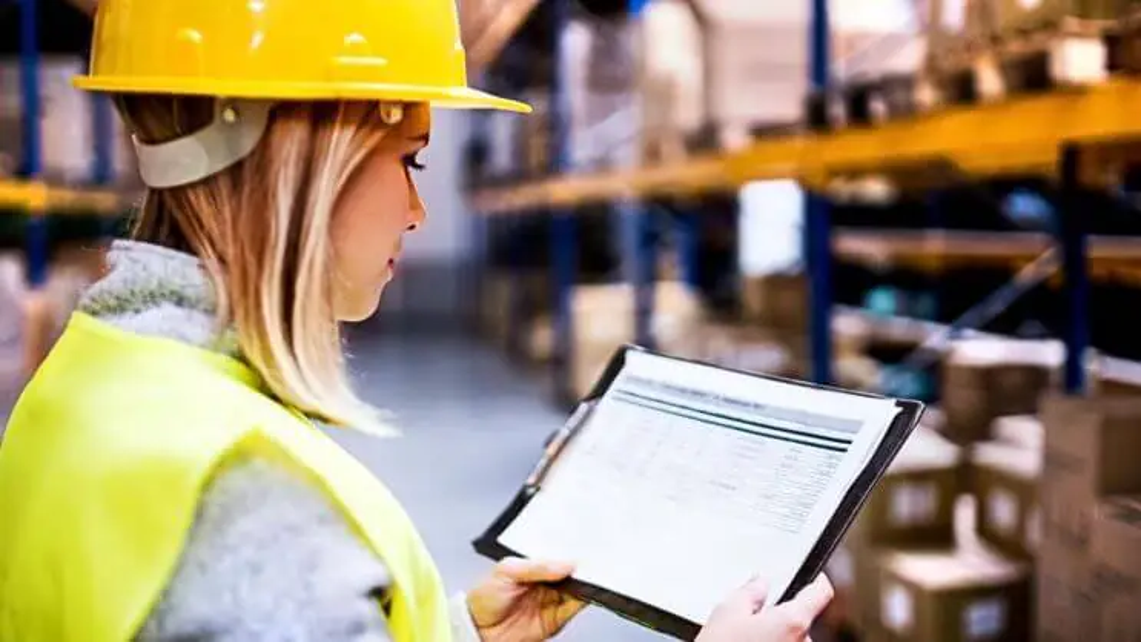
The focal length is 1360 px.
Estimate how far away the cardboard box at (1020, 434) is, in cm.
393.4
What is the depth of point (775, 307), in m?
6.598
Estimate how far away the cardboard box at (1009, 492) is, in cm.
355.7
